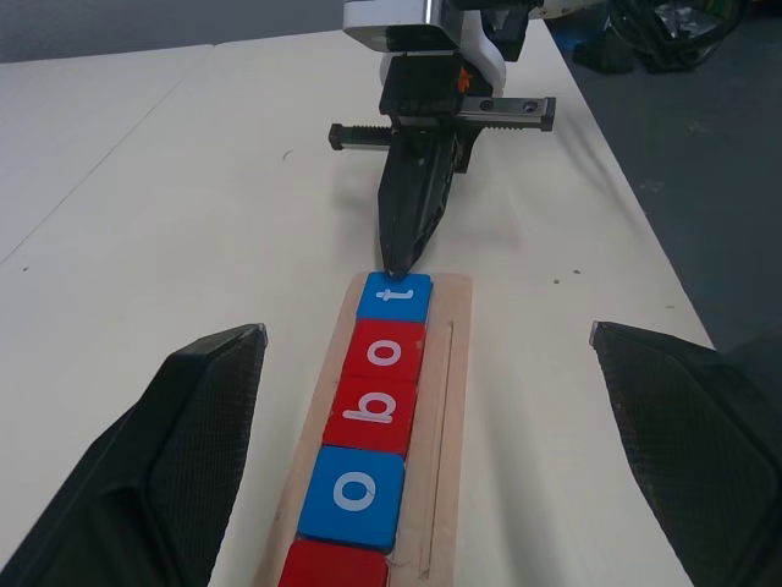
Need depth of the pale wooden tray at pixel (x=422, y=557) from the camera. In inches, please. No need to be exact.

I'd say 6 in.

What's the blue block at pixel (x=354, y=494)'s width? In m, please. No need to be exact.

The blue block at pixel (x=354, y=494): about 0.03 m.

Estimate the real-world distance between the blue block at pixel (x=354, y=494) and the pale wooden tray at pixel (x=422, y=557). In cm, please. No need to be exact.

Best guess: 3 cm.

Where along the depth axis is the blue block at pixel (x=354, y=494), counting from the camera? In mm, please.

The blue block at pixel (x=354, y=494) sits about 158 mm away.

